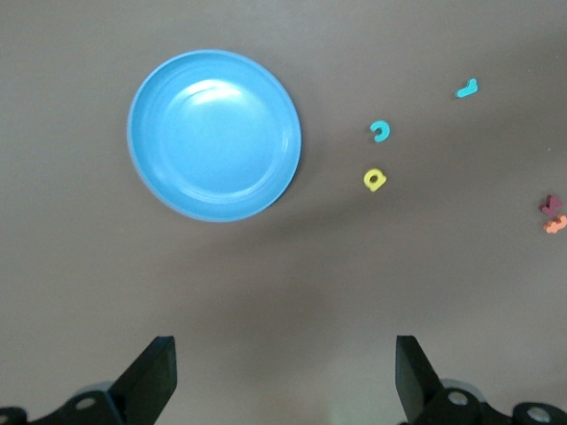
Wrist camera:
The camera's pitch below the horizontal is 71°.
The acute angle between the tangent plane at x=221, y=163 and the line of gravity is 89°.
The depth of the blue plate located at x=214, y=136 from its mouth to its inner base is 2.0 centimetres.
